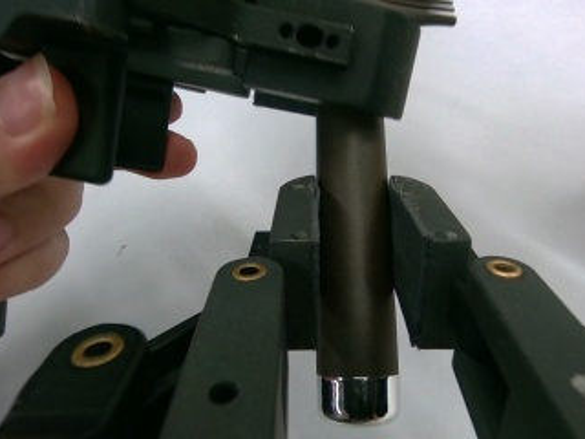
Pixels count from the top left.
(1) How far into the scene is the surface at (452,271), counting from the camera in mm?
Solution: 70 mm
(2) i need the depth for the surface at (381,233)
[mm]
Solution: 88 mm
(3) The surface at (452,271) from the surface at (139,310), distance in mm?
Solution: 191 mm
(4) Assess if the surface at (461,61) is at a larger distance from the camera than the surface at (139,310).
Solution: yes
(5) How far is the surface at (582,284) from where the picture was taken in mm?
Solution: 157 mm
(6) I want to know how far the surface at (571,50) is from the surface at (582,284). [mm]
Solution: 177 mm
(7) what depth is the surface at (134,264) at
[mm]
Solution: 243 mm
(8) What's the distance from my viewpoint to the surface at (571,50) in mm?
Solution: 246 mm
